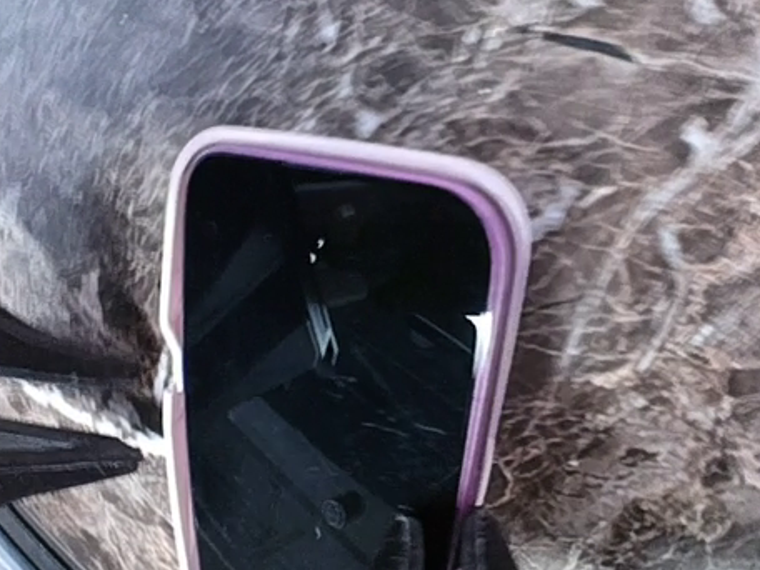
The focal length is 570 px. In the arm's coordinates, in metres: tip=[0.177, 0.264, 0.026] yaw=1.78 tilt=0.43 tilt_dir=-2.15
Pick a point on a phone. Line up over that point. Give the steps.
Phone: pixel (345, 275)
Spot straight below the gripper: (458, 511)
Offset right in the picture: about -0.022 m
Offset up in the picture: about 0.046 m
Picture right, in the arm's axes = (cos(yaw), sin(yaw)) = (cos(1.78), sin(1.78)) = (-0.208, 0.978)
Picture up, in the arm's axes = (-sin(yaw), cos(yaw)) = (-0.978, -0.208)
Move = offset right * picture right + offset up * picture up = -0.022 * (-0.208, 0.978) + 0.046 * (-0.978, -0.208) = (-0.040, -0.031) m
Goal = tip + move = (0.177, 0.264) + (-0.040, -0.031) = (0.137, 0.233) m
Length of the move = sqrt((-0.040)^2 + (-0.031)^2) = 0.051 m
Lined up already (within 0.02 m)? 0.051 >= 0.02, so no
